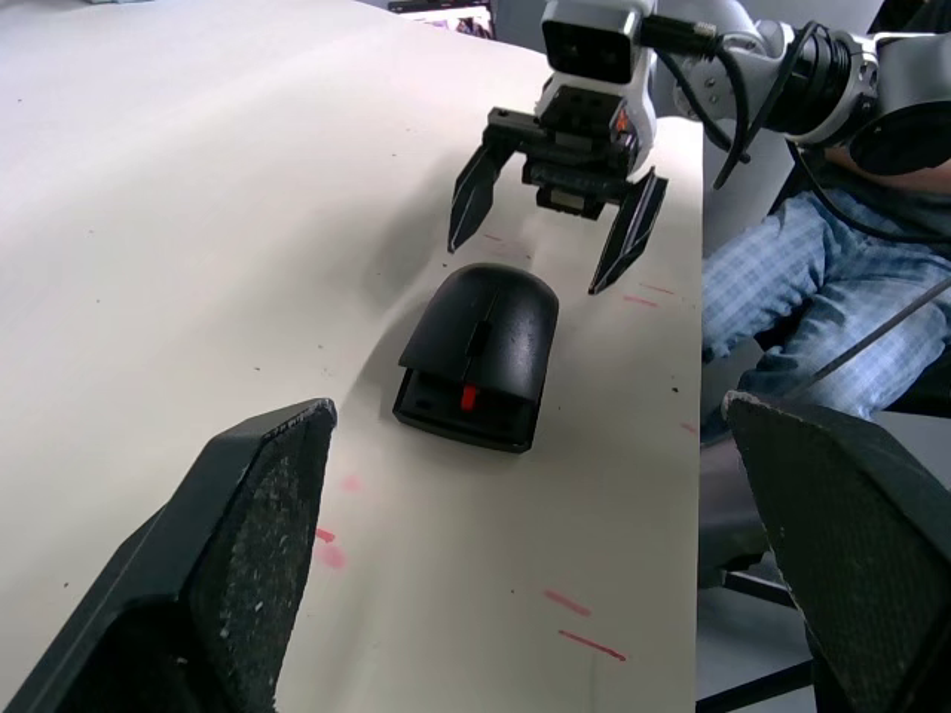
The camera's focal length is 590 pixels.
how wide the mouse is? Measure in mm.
57 mm
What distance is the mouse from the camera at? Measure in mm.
229 mm
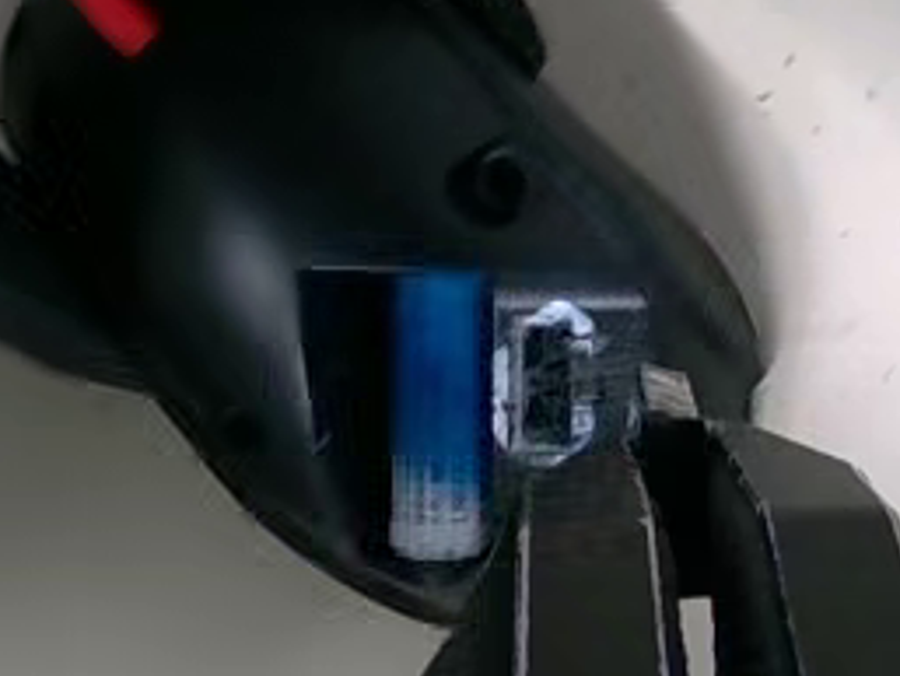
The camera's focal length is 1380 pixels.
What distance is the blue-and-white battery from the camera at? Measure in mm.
150 mm
